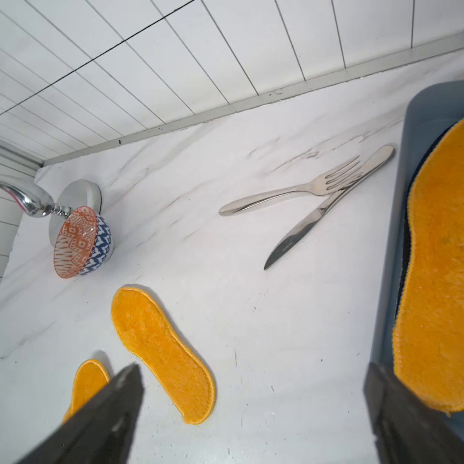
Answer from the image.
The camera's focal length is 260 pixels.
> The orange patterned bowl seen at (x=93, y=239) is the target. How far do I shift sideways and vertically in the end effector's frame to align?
The in-plane displacement from the gripper axis to the orange patterned bowl seen at (x=93, y=239) amounts to 10.2 inches to the left and 4.1 inches down.
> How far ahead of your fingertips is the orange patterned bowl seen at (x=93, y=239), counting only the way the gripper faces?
Counting only the direction the gripper points, the orange patterned bowl seen at (x=93, y=239) is ahead of the jaw tips by 11.8 inches.
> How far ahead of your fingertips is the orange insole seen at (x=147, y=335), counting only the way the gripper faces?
Counting only the direction the gripper points, the orange insole seen at (x=147, y=335) is ahead of the jaw tips by 8.1 inches.
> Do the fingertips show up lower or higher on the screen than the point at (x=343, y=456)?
In the photo, the fingertips appear higher than the point at (x=343, y=456).
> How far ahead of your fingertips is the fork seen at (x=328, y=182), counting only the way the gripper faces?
Counting only the direction the gripper points, the fork seen at (x=328, y=182) is ahead of the jaw tips by 9.3 inches.
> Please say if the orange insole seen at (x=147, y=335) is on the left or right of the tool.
The orange insole seen at (x=147, y=335) lies to the gripper's left.
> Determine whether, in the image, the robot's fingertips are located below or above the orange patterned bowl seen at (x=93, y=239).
The robot's fingertips appear below the orange patterned bowl seen at (x=93, y=239) in the image.
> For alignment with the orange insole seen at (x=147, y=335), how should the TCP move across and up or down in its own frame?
The in-plane displacement from the gripper axis to the orange insole seen at (x=147, y=335) amounts to 6.1 inches to the left and 7.9 inches down.
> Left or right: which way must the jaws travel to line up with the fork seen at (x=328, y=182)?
Compared with the jaws, the fork seen at (x=328, y=182) is off to the right.
